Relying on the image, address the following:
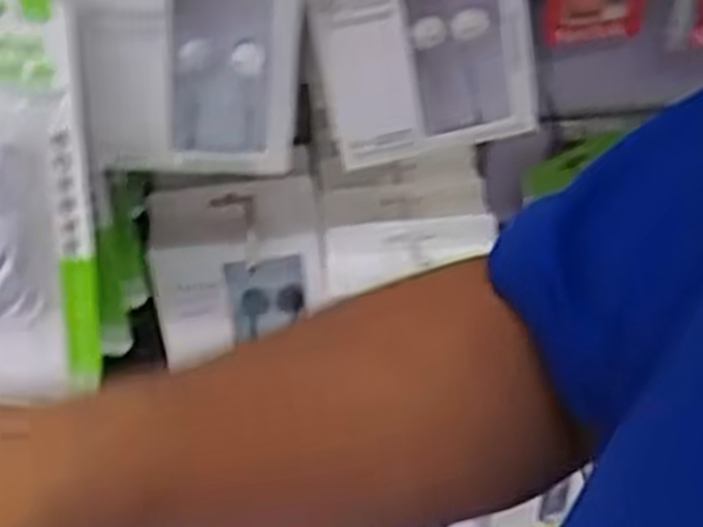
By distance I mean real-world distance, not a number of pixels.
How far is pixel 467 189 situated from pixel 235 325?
0.146m

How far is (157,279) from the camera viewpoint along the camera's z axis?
0.548 metres

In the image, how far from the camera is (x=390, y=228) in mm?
539

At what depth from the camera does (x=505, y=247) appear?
39.4 centimetres

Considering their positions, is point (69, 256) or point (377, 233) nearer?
point (69, 256)

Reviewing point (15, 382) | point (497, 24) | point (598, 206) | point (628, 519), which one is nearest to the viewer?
point (628, 519)

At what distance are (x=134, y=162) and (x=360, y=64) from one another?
109mm

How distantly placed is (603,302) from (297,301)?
24.9 centimetres

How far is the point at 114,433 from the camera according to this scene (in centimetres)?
29.0

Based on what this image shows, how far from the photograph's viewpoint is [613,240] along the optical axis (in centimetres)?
34.4

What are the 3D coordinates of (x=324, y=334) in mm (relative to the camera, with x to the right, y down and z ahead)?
(-9, 23, 333)

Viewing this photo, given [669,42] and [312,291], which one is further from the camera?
[669,42]

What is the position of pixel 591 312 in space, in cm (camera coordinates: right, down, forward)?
(8.0, 1.6, 34.7)

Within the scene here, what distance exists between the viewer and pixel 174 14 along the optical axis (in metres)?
0.417

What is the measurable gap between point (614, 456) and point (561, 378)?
47mm

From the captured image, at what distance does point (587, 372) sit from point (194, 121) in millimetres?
201

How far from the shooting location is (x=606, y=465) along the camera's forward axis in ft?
1.089

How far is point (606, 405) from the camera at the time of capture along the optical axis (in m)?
0.339

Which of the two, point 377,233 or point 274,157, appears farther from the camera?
point 377,233

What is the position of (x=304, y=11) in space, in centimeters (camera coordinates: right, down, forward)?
(-1.9, -10.4, 42.9)

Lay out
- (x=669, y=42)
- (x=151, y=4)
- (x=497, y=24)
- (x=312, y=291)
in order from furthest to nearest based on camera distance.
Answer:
(x=669, y=42) → (x=312, y=291) → (x=497, y=24) → (x=151, y=4)

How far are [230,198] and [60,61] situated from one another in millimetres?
156

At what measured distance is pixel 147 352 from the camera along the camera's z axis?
571 millimetres
